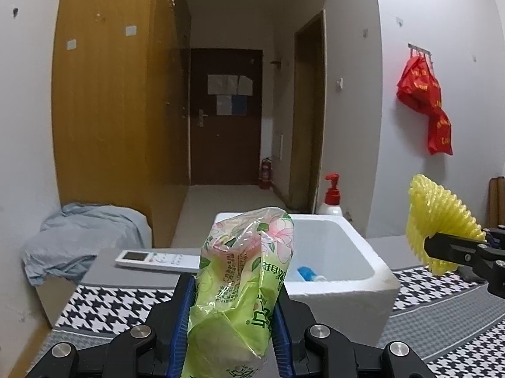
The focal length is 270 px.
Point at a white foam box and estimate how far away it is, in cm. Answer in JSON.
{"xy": [350, 256], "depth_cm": 27.6}
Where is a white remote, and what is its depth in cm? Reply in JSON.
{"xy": [159, 259], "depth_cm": 51.6}
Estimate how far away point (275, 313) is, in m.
0.092
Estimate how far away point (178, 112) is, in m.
2.609
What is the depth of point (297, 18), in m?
2.325
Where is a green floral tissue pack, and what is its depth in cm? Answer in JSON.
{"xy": [245, 283], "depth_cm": 9.6}
